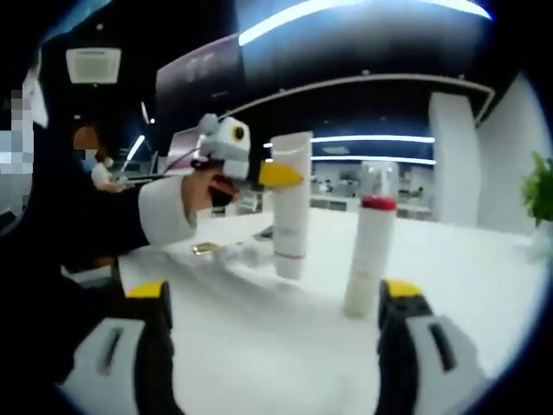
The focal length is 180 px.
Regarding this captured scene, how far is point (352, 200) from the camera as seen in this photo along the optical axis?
98.54 inches

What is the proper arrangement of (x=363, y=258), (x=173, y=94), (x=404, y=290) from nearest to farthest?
(x=404, y=290) → (x=363, y=258) → (x=173, y=94)

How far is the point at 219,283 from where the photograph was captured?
231 mm

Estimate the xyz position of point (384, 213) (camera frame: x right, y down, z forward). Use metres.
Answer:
(0.101, 0.008, 0.146)

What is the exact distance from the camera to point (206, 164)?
254mm

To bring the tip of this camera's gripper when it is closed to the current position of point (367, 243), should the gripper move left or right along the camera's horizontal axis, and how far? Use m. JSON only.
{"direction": "right", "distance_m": 0.079}

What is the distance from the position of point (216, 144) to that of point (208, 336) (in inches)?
9.77

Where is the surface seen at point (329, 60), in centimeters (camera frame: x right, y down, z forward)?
(78.2, -208.0, 188.4)

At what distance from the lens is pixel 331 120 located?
391.3 cm

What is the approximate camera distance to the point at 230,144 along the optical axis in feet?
0.86

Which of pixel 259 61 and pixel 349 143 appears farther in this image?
pixel 349 143

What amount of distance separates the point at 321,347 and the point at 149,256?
322 millimetres

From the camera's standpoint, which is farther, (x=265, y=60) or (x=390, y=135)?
(x=390, y=135)

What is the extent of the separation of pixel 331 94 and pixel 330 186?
2.73 meters

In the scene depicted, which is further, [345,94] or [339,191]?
[339,191]

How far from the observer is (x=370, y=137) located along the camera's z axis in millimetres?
4066

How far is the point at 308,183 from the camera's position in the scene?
20.7cm

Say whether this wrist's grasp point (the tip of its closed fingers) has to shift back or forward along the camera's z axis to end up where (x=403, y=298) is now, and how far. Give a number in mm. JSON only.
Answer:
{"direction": "back", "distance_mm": 60}

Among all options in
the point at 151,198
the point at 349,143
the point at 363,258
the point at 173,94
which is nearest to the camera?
the point at 363,258

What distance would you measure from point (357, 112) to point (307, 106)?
3.712 ft

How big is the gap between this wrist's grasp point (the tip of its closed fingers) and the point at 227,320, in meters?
0.09

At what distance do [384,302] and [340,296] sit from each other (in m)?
0.15

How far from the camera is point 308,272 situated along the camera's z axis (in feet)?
0.92

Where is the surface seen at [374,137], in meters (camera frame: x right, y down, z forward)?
(2.621, -1.801, 4.011)

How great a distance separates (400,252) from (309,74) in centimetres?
295.7

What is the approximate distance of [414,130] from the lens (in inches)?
122.25

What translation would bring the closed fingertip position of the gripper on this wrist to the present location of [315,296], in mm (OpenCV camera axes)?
(42, 62, 82)
